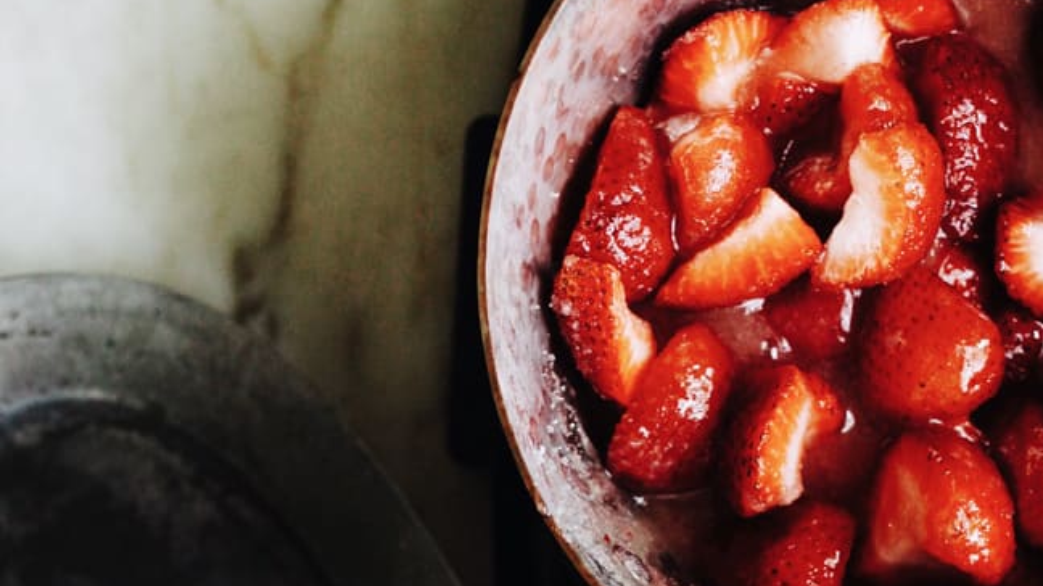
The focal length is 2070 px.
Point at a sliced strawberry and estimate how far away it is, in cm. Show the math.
Position in the image: (966, 124)
Edge pixels: (952, 31), (976, 237)
Apparent size = √((976 - 952)² + (237 - 31)²) = 207 px
True size ≈ 4.7 cm
Depth = focal length × true size / apparent size = 2070 × 4.7 / 207 = 47.0 cm
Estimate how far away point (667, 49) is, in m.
0.470
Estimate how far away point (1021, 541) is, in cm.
46.5
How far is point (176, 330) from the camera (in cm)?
51.0
